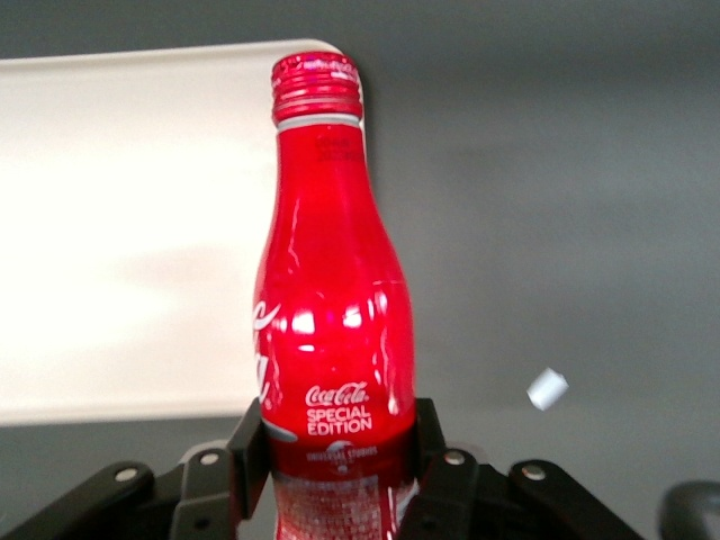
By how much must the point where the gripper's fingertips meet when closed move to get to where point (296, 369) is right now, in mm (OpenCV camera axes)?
(-8, -28, -42)

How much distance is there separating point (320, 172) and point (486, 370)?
278 mm

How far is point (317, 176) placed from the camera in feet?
0.385

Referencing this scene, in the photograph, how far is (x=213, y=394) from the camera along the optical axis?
35.4 centimetres

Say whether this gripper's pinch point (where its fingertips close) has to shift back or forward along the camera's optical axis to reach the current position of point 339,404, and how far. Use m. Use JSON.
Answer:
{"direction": "back", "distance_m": 0.043}

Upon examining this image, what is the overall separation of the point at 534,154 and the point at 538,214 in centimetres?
4.3

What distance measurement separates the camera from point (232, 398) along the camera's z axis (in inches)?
13.94

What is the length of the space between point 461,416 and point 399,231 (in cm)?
16.3

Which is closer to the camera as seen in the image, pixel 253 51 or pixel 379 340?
pixel 379 340

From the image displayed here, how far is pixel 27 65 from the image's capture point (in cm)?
29.8

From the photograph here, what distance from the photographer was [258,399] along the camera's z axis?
14.5 centimetres

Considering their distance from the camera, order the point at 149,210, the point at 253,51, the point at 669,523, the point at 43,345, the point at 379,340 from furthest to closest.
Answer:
the point at 669,523, the point at 43,345, the point at 149,210, the point at 253,51, the point at 379,340

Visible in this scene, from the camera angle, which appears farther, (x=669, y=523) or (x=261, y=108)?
(x=669, y=523)

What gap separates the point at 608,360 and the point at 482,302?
116 mm

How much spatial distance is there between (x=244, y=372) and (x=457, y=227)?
20.3 cm

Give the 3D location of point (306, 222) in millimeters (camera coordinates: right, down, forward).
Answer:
(-16, -13, 116)

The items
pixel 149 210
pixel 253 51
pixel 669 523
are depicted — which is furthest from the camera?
pixel 669 523

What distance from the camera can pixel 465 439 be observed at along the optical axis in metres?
0.362

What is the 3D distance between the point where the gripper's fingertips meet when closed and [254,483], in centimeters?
3.8

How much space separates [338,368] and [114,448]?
35.1cm

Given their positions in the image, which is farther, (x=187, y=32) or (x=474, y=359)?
(x=474, y=359)

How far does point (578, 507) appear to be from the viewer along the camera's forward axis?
87 millimetres

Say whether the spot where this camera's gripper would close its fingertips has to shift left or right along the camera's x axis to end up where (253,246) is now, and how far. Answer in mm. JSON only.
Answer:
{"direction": "left", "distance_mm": 74}

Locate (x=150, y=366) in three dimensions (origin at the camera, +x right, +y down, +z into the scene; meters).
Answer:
(-0.174, 0.077, 0.349)

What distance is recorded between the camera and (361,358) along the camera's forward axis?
0.368 feet

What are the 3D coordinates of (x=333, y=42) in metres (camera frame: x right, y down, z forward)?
(-0.022, -0.157, 0.295)

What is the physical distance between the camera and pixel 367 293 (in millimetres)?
114
